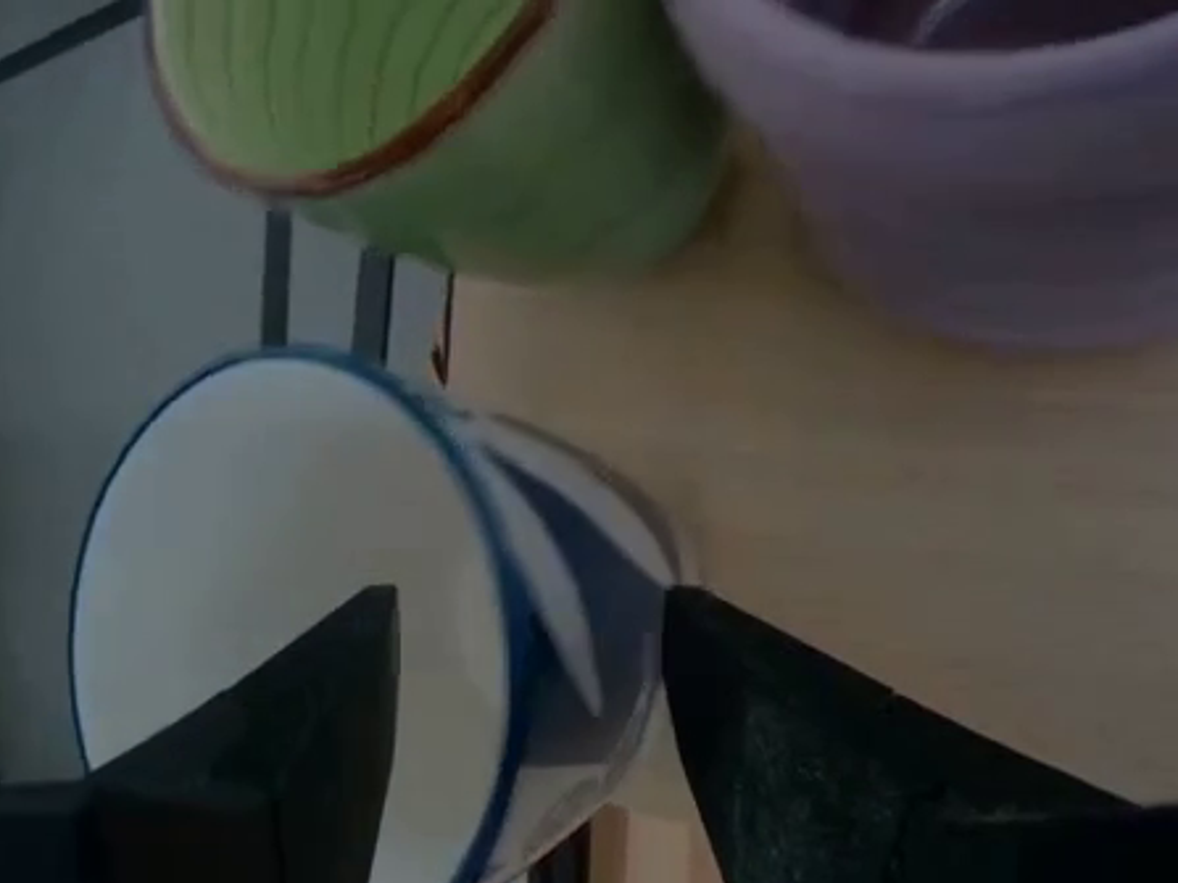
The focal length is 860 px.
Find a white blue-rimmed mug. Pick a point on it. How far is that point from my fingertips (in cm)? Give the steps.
Where the fingertips would meet: pixel (549, 633), depth ≈ 11.0 cm
White blue-rimmed mug: pixel (309, 486), depth ≈ 13.5 cm
Ahead = object depth - fingertip depth = 13.5 - 11.0 = 2.5 cm
Right of the fingertips ≈ -3.5 cm
Down from the fingertips ≈ -1.9 cm
Straight-line distance = sqrt(ahead^2 + right^2 + down^2) = sqrt(2.5^2 + (-3.5)^2 + (-1.9)^2) = 4.7 cm
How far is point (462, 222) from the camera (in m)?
0.13
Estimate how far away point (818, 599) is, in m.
0.17
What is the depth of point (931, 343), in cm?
16.0
